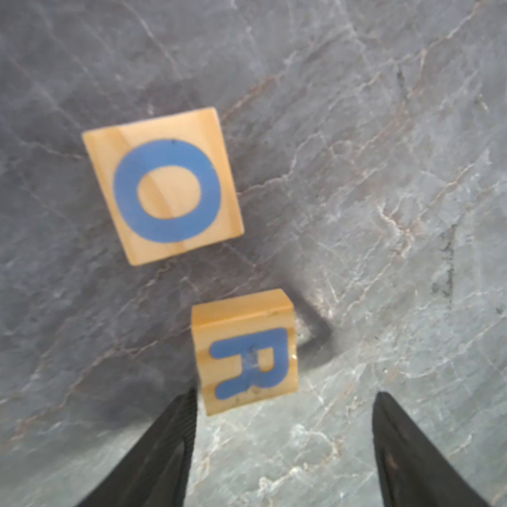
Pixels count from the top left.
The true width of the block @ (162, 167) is 1.2 in.
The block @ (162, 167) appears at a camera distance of 2.7 in.
